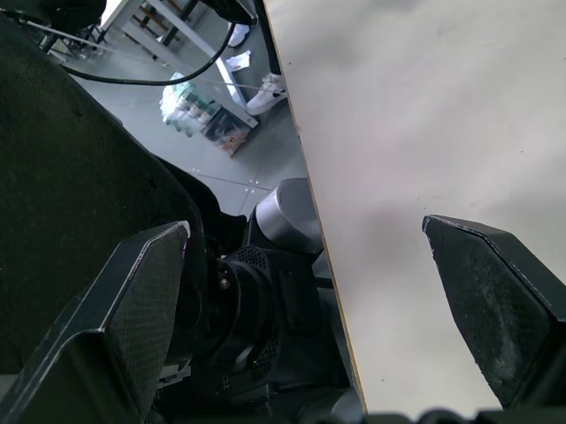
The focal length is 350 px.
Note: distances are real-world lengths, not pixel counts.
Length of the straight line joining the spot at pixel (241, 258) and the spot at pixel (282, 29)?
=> 232mm
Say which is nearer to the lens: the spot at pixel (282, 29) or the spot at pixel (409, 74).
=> the spot at pixel (409, 74)
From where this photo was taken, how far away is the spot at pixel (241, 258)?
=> 365mm
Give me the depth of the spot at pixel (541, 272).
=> 66mm
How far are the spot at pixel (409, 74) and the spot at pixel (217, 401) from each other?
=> 314mm
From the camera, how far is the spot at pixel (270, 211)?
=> 407mm
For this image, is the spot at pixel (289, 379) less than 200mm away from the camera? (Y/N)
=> N
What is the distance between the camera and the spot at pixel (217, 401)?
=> 319mm
